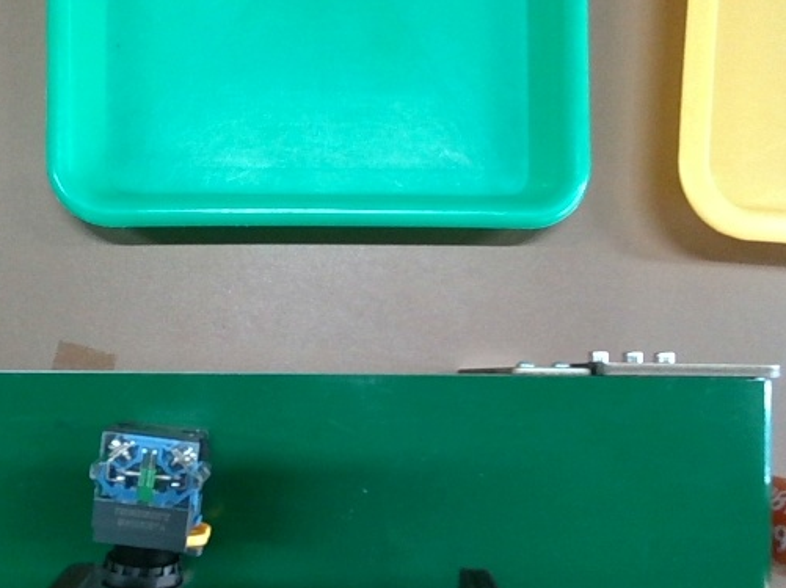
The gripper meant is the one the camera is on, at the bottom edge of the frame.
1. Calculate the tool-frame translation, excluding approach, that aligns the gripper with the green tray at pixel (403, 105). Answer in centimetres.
5.2 cm right / 17.2 cm up
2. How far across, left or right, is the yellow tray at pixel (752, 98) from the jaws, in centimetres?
23.4 cm right
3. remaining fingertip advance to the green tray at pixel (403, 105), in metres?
roughly 0.162 m
